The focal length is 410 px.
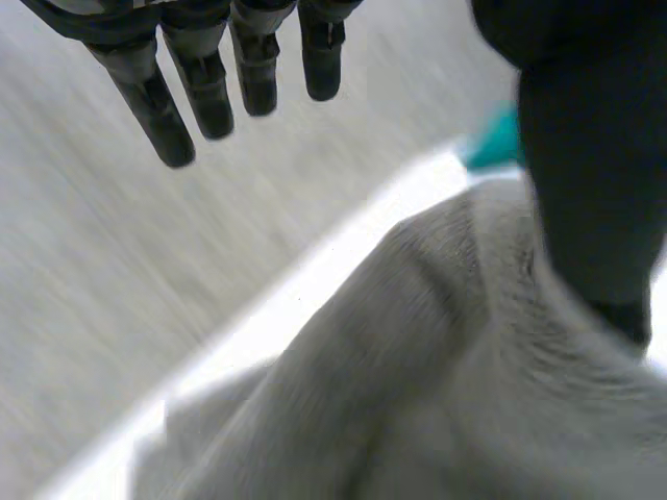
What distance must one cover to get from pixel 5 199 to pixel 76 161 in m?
0.10

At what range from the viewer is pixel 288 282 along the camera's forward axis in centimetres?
70.6

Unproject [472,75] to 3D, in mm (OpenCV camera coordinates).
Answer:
(376, -486, 1108)

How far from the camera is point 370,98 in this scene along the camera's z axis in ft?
2.94

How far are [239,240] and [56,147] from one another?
295 millimetres

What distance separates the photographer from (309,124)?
2.644ft

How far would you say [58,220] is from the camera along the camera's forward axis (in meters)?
0.57

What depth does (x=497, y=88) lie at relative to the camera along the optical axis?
117.3cm

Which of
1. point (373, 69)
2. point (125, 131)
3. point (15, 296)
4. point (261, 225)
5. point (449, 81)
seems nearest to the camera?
point (15, 296)

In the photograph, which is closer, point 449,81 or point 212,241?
point 212,241

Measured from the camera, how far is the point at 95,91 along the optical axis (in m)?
0.60

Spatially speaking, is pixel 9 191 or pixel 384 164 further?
pixel 384 164

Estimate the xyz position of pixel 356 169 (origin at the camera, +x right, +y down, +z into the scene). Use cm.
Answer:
(4.8, -17.9, 87.1)

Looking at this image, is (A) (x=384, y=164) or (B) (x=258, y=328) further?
(A) (x=384, y=164)

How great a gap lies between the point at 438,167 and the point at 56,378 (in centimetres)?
71.4

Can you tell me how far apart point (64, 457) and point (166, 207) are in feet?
1.25

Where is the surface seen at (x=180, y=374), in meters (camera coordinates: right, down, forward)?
(-0.234, 0.185, 0.622)

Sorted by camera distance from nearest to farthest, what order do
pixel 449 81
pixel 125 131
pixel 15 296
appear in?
pixel 15 296 < pixel 125 131 < pixel 449 81

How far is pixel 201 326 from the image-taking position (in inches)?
26.56

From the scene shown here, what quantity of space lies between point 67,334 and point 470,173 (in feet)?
2.12

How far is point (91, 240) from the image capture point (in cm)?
58.9

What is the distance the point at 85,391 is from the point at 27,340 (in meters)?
0.10

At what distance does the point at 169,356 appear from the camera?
64.4 cm
